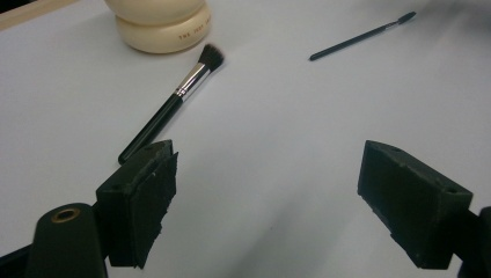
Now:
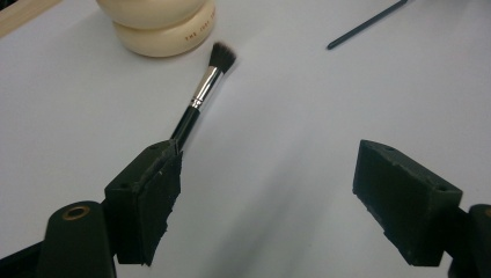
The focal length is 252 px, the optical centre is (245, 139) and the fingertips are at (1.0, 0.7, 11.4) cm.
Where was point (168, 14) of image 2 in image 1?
[165, 12]
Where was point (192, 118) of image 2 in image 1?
[174, 105]
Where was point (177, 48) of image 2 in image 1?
[172, 45]
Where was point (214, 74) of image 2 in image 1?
[201, 70]
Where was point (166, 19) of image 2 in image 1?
[162, 15]
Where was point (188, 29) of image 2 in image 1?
[183, 29]
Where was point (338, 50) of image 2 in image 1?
[320, 62]
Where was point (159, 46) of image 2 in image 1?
[154, 42]
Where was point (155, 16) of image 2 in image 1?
[153, 12]
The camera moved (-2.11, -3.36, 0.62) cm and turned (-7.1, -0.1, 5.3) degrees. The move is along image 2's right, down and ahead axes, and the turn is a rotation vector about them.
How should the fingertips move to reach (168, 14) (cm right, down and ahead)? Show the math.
Same point in image 1: (165, 12)
Lens distortion: small
Without the rotation = (165, 12) rotated by (7.1, 0.1, -5.3) degrees = (146, -21)
Disparity in y = -21 - 14 = -35 px
Pixels from centre = -21 - 139 = -160 px
Depth = (focal length * move down - pixels from centre * move ahead) / disparity = (252 * (-3.36) - (-160) * 0.62) / (-35) = (-846.72 - (-99.2)) / (-35) = -747.52 / (-35) = 21.4 cm
Right of the camera = (x - centre x) * depth / focal length = (168 - 245) * 21.4 / 252 = -6.5 cm
Down from the camera = (y - centre y) * depth / focal length = (14 - 139) * 21.4 / 252 = -10.6 cm
From the fingertips = (right, down, depth) - fingertips = (-6.5, -10.6, 21.4) - (1.0, 0.7, 11.4) = (-7.5, -11.3, 10.0) cm
Is that point where the fingertips would close? no
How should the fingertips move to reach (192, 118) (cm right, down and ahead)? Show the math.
Same point in image 1: (174, 105)
Lens distortion: small
Without the rotation = (174, 105) rotated by (7.1, 0.1, -5.3) degrees = (168, 79)
Disparity in y = 79 - 118 = -39 px
Pixels from centre = 79 - 139 = -60 px
Depth = (focal length * move down - pixels from centre * move ahead) / disparity = (252 * (-3.36) - (-60) * 0.62) / (-39) = (-846.72 - (-37.2)) / (-39) = -809.52 / (-39) = 20.8 cm
Right of the camera = (x - centre x) * depth / focal length = (192 - 245) * 20.8 / 252 = -4.4 cm
Down from the camera = (y - centre y) * depth / focal length = (118 - 139) * 20.8 / 252 = -1.7 cm
From the fingertips = (right, down, depth) - fingertips = (-4.4, -1.7, 20.8) - (1.0, 0.7, 11.4) = (-5.4, -2.4, 9.4) cm
Is that point where the fingertips would close? no
